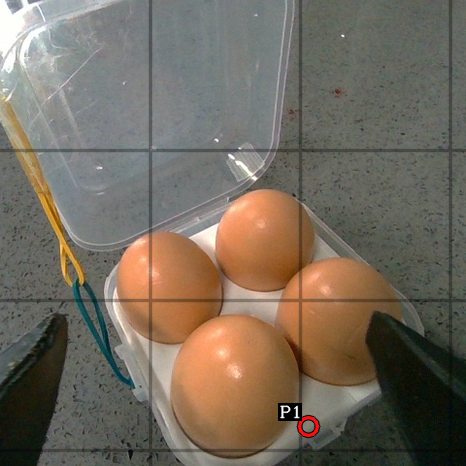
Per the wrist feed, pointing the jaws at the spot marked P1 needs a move down.
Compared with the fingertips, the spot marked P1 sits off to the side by 33 mm right.
